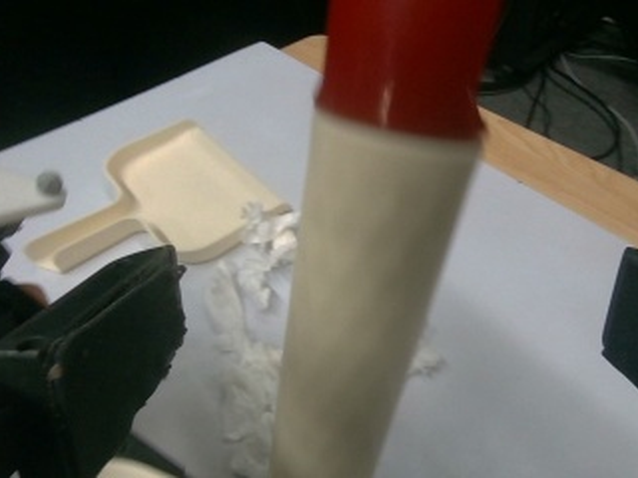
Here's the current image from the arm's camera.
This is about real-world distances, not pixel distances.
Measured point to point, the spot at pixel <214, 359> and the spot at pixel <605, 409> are 24 cm apart.
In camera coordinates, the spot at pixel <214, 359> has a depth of 29 cm.
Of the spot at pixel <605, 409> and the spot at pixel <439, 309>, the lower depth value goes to the spot at pixel <605, 409>.
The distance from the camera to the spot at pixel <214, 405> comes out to 27 cm.
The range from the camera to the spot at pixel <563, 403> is 25 cm.
